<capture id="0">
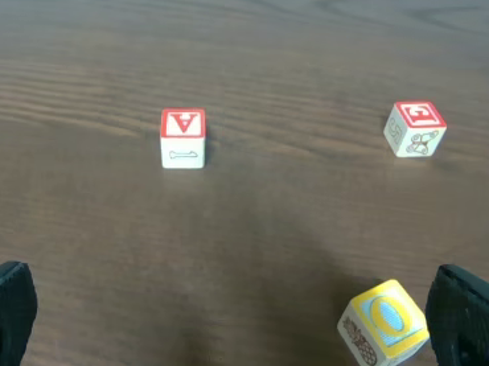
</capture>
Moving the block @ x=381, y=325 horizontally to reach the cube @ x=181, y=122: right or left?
left
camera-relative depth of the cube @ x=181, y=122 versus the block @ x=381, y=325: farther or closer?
farther
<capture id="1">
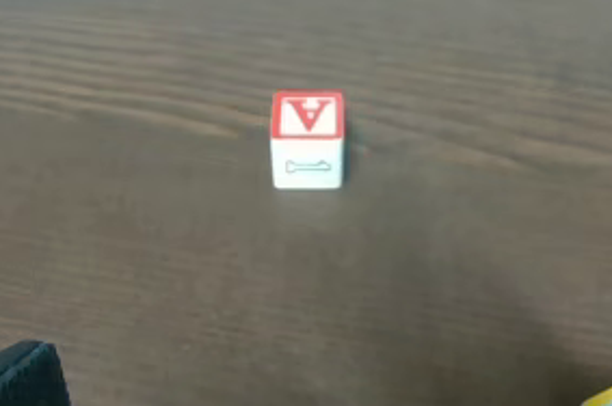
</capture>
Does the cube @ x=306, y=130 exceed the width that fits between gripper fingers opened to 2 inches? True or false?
false
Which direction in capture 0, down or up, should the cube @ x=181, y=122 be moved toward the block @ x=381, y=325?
down
